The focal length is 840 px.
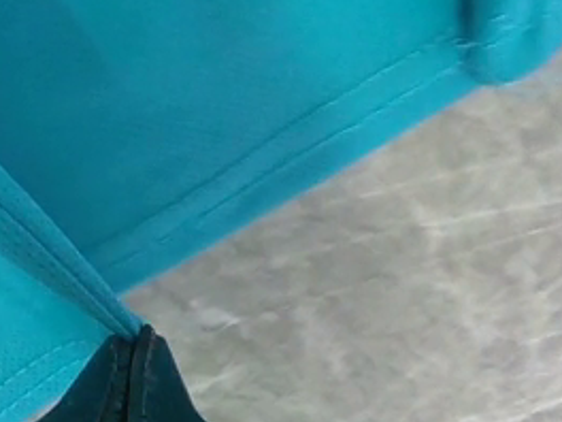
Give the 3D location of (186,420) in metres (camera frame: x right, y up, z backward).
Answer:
(-0.012, -0.025, -0.100)

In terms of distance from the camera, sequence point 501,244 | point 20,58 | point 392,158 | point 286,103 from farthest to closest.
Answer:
point 501,244, point 392,158, point 286,103, point 20,58

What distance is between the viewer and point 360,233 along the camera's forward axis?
209mm

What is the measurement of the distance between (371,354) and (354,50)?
0.361ft

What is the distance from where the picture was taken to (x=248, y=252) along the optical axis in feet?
0.656

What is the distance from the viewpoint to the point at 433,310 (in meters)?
0.243

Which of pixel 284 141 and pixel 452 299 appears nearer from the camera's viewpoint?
pixel 284 141

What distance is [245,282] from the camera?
8.14 inches

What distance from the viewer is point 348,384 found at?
256 millimetres

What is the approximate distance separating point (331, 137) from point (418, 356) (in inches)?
4.19

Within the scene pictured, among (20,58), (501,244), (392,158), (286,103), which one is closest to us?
(20,58)

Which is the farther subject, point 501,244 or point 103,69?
point 501,244

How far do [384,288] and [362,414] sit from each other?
2.45 inches

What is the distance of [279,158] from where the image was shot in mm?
176

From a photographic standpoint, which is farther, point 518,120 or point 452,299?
point 452,299

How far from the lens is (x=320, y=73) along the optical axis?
0.169 m

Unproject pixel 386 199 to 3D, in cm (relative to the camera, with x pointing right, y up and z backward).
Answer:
(2.4, 0.3, -20.4)

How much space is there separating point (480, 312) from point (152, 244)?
113 mm

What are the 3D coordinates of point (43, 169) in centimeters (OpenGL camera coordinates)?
(-4.6, 0.8, -15.9)

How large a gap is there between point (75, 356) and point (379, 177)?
80mm

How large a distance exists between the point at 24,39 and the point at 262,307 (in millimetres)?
101

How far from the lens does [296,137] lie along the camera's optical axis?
0.572 feet

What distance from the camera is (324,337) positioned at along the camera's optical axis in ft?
0.769
